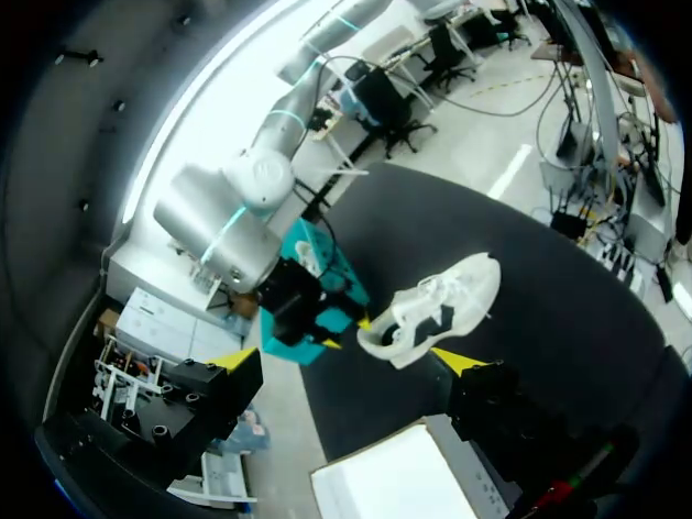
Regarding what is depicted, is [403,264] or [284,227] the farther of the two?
[284,227]

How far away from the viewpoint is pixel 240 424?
162.8cm

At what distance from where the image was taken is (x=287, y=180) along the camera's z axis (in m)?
0.342

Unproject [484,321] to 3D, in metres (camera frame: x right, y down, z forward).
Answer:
(0.246, 0.109, 0.349)

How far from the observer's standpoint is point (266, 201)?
333mm

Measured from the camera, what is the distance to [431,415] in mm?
326

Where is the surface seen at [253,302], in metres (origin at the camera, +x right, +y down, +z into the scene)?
(-1.398, 0.652, 3.278)

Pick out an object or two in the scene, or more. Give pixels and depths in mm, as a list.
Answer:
- white sneaker [434, 308]: 350 mm

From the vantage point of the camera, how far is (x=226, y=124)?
2392 mm

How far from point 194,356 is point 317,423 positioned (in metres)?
2.707

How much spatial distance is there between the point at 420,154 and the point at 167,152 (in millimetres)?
3258

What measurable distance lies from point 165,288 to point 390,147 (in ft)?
11.999

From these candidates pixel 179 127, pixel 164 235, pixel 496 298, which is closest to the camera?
pixel 496 298

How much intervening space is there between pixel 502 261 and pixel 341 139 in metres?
3.201

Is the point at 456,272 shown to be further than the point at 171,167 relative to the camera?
No

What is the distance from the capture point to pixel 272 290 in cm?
30.1

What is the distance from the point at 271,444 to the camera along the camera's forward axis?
1610 mm

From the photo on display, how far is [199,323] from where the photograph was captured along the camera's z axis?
279.6 cm
